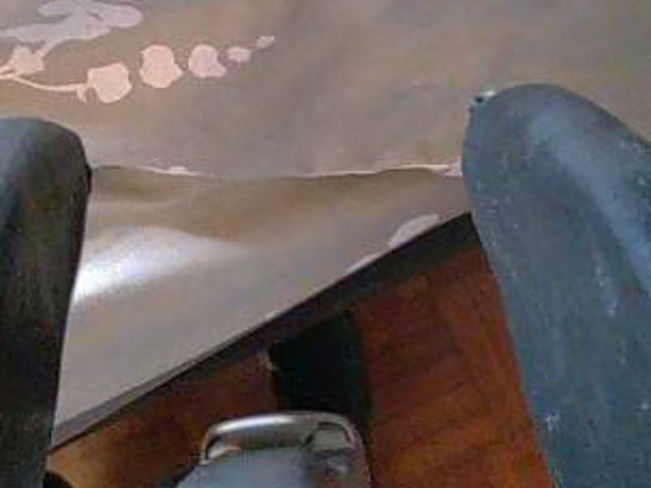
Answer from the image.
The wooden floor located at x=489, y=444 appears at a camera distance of 0.668 m.
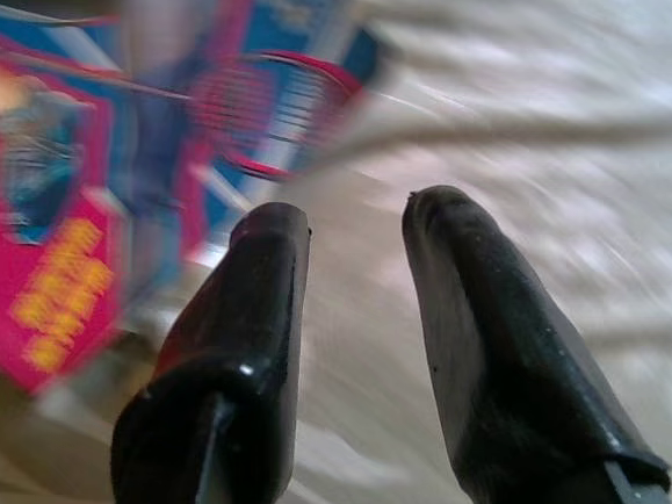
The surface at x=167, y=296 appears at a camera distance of 0.127 m.
